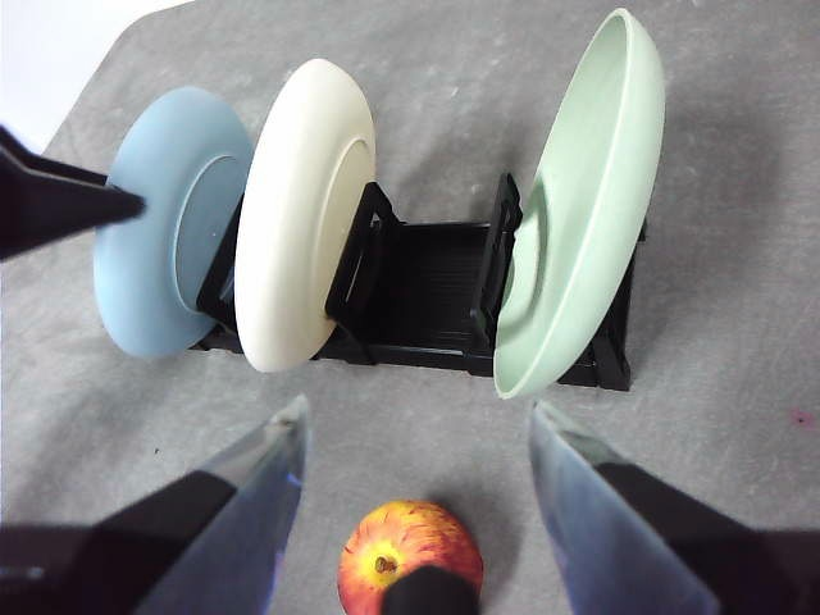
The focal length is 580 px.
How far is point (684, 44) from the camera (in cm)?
44.0
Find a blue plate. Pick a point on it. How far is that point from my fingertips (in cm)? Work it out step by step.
Where the fingertips would meet: pixel (419, 417), depth ≈ 13.4 cm
Blue plate: pixel (183, 156), depth ≈ 36.7 cm
Ahead = object depth - fingertip depth = 36.7 - 13.4 = 23.3 cm
Right of the fingertips ≈ -14.9 cm
Down from the fingertips ≈ -12.0 cm
Straight-line distance = √(ahead² + right² + down²) = √(23.3² + (-14.9)² + (-12.0)²) = 30.1 cm
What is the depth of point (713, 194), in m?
0.375
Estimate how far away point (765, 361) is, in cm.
31.6
